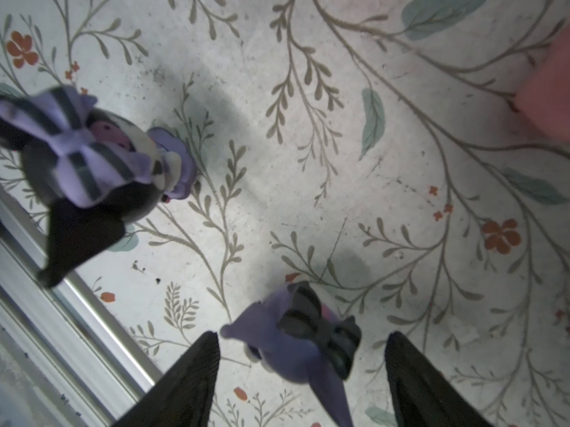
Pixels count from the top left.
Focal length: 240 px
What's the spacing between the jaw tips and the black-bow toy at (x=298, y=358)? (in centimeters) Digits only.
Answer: 1.3
